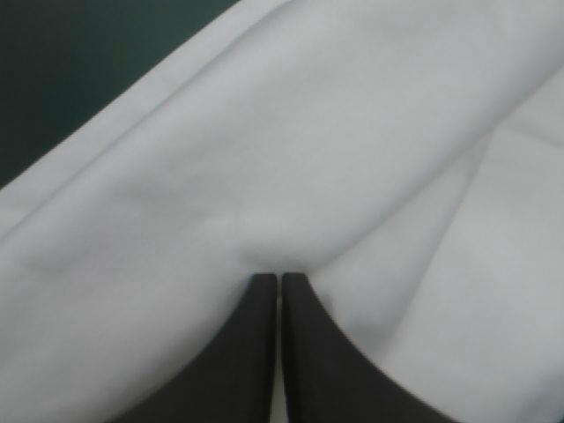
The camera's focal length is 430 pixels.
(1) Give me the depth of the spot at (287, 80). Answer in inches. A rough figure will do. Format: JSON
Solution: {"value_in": 5}
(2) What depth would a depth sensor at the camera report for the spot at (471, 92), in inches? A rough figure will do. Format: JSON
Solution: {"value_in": 5}
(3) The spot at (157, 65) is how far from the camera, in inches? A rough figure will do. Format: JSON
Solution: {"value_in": 5}
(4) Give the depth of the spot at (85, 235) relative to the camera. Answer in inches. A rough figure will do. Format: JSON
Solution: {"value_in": 5}
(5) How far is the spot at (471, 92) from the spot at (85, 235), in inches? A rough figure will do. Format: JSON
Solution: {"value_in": 5}
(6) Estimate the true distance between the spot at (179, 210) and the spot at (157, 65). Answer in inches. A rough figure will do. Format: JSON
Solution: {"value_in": 2}
